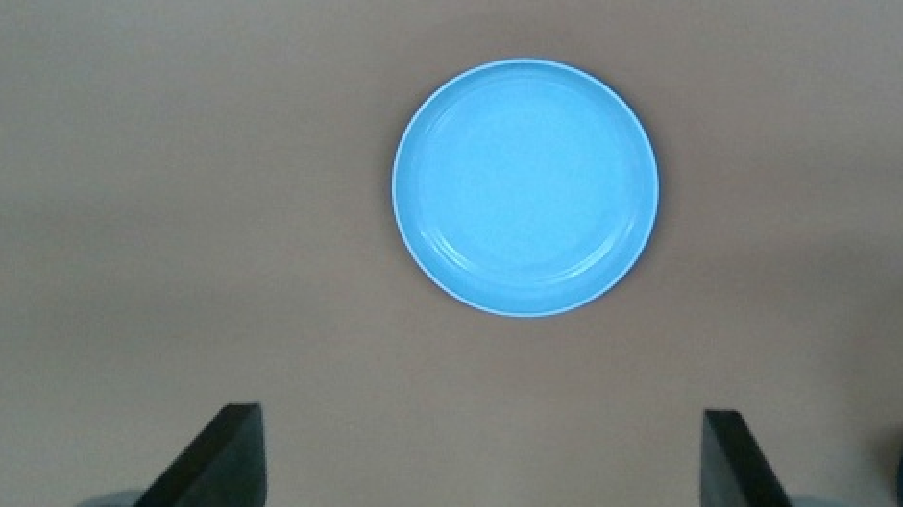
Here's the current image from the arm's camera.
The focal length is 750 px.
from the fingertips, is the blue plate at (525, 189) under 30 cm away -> no
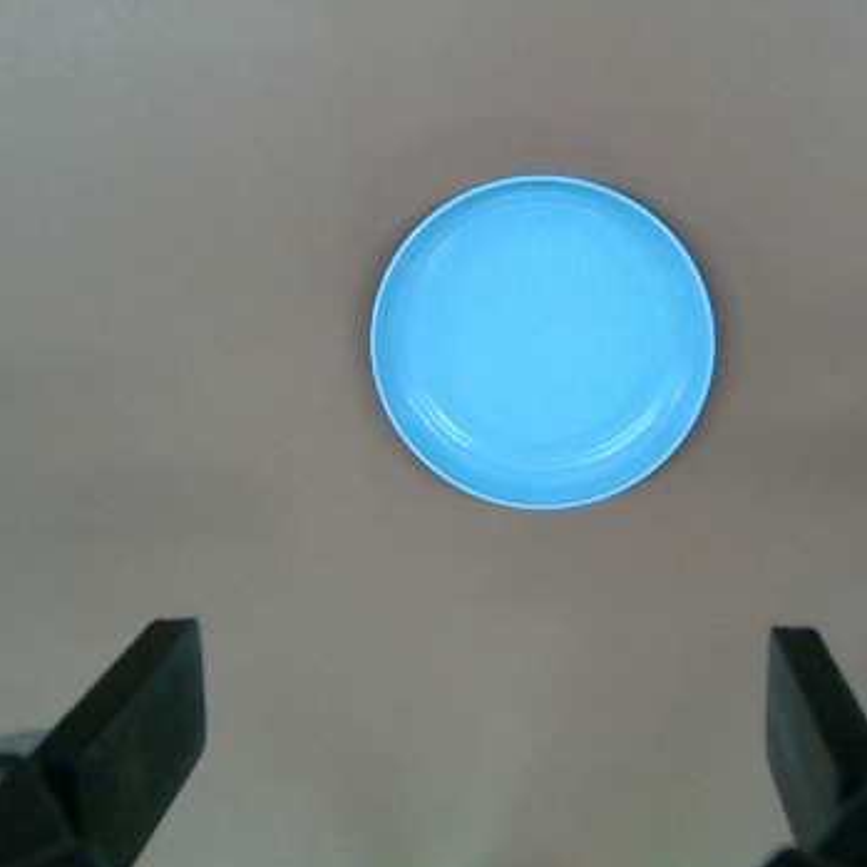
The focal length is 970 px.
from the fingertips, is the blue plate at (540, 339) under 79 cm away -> yes
